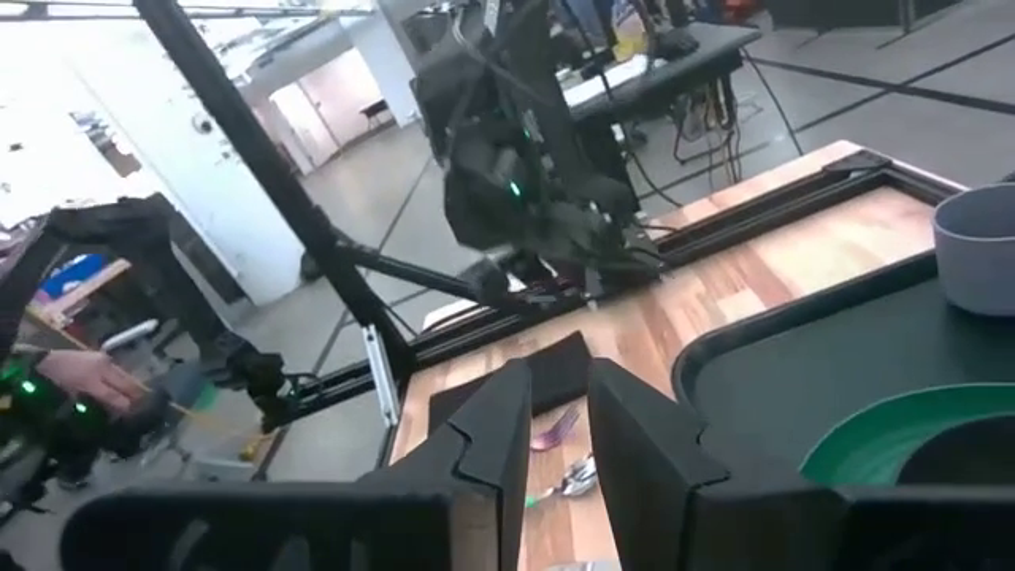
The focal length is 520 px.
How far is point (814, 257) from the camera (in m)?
0.627
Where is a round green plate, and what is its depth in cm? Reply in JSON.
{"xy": [865, 449], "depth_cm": 37.5}
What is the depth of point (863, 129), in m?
2.628
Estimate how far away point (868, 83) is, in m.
3.069
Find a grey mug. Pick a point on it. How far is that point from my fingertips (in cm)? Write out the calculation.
Where the fingertips would meet: at (558, 378), depth ≈ 10.9 cm
Grey mug: at (974, 216), depth ≈ 45.1 cm
Ahead = object depth − fingertip depth = 45.1 − 10.9 = 34.2 cm
Right of the fingertips ≈ 40.1 cm
Down from the fingertips ≈ -8.4 cm
Distance = √(ahead² + right² + down²) = √(34.2² + 40.1² + (-8.4)²) = 53.4 cm
